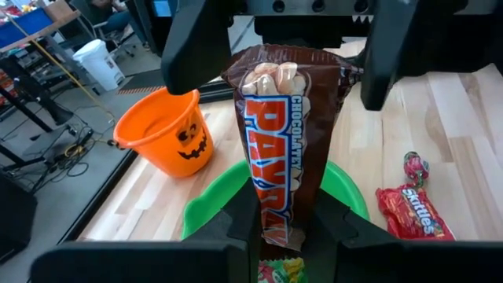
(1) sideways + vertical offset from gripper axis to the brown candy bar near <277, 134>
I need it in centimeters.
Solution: 0 left and 3 up
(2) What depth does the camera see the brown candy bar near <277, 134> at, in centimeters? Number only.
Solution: 7
